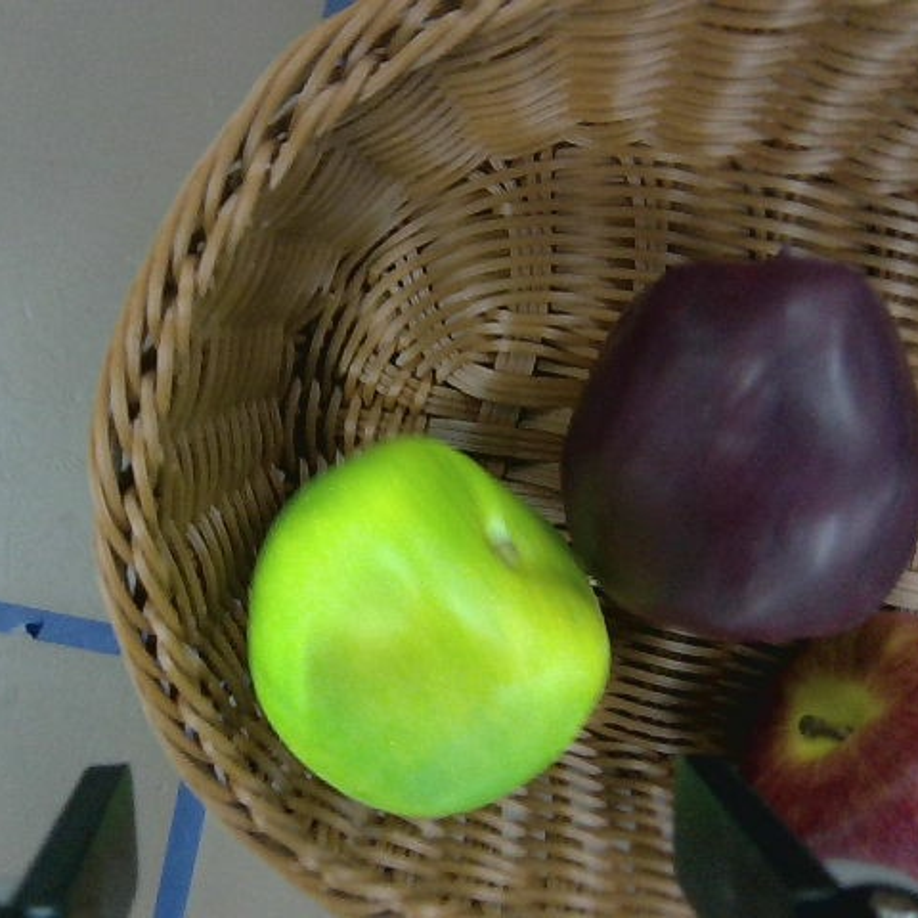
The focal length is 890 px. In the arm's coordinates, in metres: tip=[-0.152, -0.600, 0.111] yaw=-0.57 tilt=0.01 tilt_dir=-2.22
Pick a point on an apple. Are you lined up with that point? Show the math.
Apple: pixel (429, 641)
Spot straight below the gripper: (388, 707)
Gap right in the image ≈ 0.008 m
Gap up in the image ≈ 0.015 m
Image right, in the arm's axes = (cos(yaw), sin(yaw)) = (cos(-0.57), sin(-0.57)) = (0.842, -0.540)
Image up, in the arm's axes = (-sin(yaw), cos(yaw)) = (0.540, 0.842)
Move = gap right · image right + gap up · image up = 0.008 · (0.842, -0.540) + 0.015 · (0.540, 0.842) = (0.015, 0.008) m
New position = tip + move = (-0.152, -0.600) + (0.015, 0.008) = (-0.137, -0.592) m
Distance to move = √(0.015² + 0.008²) = 0.017 m
Lined up (within 0.02 m)? 0.017 < 0.02, so yes
